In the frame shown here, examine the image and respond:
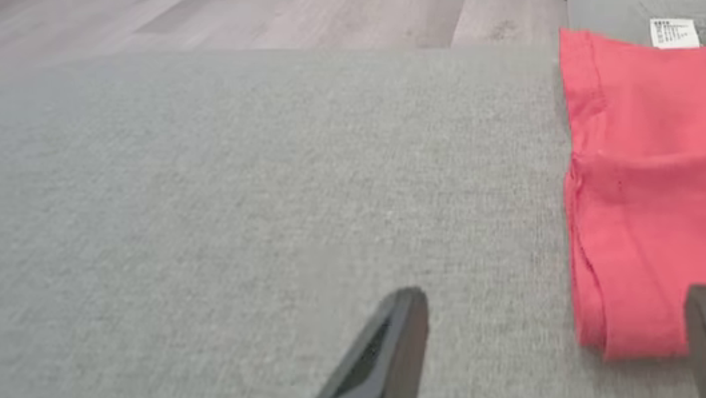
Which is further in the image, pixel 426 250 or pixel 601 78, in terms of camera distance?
pixel 601 78

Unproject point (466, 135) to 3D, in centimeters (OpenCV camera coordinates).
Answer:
(4.8, -2.7, 28.4)

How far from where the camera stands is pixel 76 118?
368mm

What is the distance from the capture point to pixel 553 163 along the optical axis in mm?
253

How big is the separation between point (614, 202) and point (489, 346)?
0.213ft

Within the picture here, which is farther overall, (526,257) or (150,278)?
(150,278)

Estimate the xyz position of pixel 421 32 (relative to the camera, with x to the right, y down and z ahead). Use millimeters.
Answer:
(159, -380, 1555)

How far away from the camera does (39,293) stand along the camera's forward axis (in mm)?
239

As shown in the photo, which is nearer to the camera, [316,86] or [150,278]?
[150,278]

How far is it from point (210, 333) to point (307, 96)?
169 millimetres

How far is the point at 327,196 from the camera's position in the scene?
0.844 feet

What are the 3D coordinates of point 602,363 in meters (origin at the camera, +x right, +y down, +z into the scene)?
(0.066, 0.045, 0.165)

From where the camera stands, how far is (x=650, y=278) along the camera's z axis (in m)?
0.168

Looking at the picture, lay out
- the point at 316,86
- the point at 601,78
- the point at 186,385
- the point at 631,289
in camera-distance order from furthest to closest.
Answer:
the point at 316,86, the point at 601,78, the point at 186,385, the point at 631,289

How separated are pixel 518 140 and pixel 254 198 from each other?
106 millimetres

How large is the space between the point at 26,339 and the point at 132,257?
0.131 feet

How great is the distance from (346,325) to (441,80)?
0.185 m

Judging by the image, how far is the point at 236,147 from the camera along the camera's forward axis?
306 mm

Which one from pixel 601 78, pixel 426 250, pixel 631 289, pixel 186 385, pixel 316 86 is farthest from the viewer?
pixel 316 86

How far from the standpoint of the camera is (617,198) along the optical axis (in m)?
0.200

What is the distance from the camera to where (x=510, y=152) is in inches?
10.44

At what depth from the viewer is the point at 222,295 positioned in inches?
8.62

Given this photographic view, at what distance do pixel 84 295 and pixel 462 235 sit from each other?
119 mm
